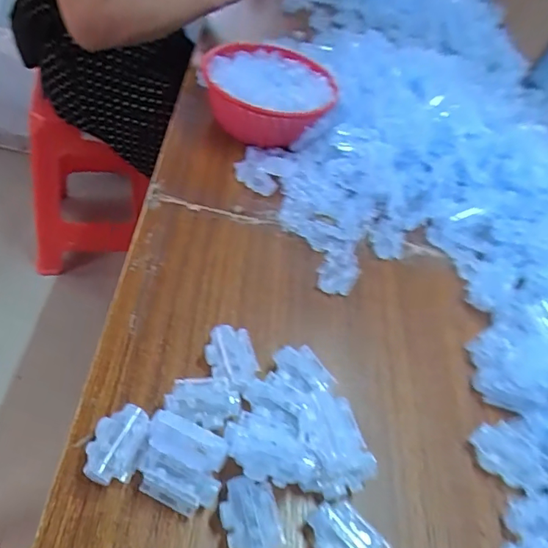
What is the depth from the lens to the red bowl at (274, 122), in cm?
72.7
